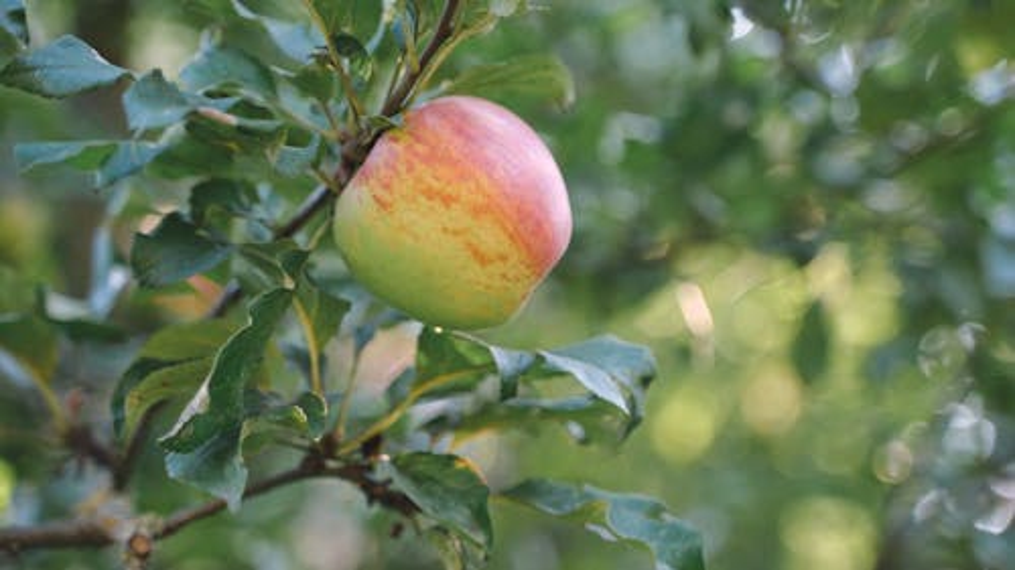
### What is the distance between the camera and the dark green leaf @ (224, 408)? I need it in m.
0.555 m

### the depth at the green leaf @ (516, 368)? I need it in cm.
57.4 cm

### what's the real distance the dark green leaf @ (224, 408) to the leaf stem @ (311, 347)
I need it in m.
0.085 m

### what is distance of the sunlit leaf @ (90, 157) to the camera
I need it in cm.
60.8 cm

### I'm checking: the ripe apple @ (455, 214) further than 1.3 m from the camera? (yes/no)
no

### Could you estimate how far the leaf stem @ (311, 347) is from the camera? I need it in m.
0.637 m

